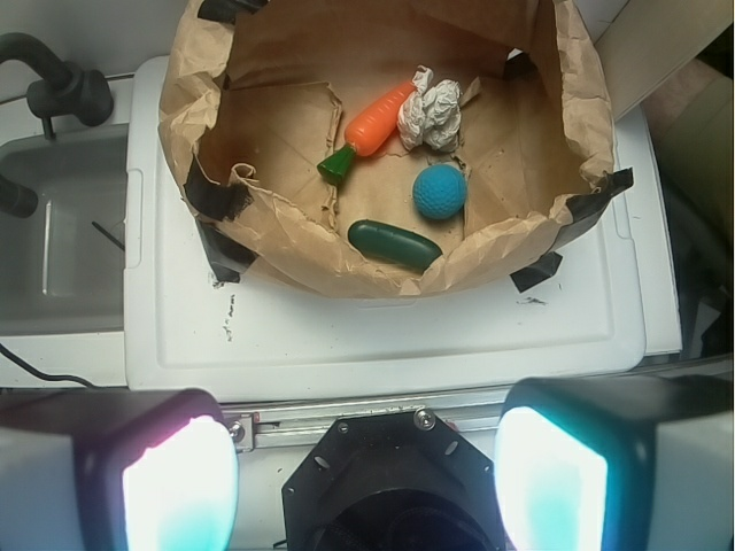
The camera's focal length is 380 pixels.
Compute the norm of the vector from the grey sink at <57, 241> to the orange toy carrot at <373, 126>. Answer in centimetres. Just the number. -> 38.0
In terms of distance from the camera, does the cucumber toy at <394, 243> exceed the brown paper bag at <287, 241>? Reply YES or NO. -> YES
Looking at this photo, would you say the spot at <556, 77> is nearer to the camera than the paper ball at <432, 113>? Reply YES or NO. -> YES
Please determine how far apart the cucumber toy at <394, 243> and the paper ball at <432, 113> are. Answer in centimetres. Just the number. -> 9.6
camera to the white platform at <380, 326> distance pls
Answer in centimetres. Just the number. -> 28.7
